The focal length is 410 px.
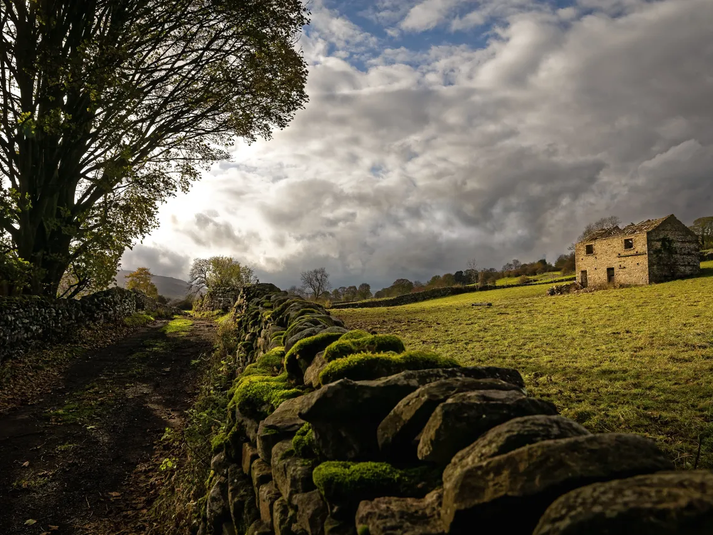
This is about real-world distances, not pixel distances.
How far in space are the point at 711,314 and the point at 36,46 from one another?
82.1 feet

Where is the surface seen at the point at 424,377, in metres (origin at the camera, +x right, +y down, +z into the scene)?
(0.46, 0.75, 2.79)

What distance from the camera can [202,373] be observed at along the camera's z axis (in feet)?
39.8

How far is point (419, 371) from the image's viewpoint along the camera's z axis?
282cm

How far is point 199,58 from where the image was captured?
48.4 ft

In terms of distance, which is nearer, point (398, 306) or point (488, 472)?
point (488, 472)

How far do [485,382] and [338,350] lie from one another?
1732mm

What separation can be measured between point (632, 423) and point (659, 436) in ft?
1.53

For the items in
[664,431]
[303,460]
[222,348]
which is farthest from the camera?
[222,348]

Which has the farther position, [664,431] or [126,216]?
[126,216]

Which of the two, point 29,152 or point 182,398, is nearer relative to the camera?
point 182,398

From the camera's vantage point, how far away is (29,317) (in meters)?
13.3

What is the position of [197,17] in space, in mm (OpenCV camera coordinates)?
(-5467, -8582, 13954)

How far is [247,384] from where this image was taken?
16.9ft

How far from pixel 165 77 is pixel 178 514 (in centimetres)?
1473

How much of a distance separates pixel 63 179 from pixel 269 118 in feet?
26.7

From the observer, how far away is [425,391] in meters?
2.45

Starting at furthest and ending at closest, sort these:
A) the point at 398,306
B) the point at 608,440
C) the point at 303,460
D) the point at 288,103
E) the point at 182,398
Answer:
the point at 398,306, the point at 288,103, the point at 182,398, the point at 303,460, the point at 608,440

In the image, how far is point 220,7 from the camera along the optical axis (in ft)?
44.8

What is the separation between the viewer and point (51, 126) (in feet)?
42.9

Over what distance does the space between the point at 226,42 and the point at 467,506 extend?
54.2 feet

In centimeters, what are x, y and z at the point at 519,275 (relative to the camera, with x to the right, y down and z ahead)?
(2582, 129, 6563)

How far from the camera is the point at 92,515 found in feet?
17.4
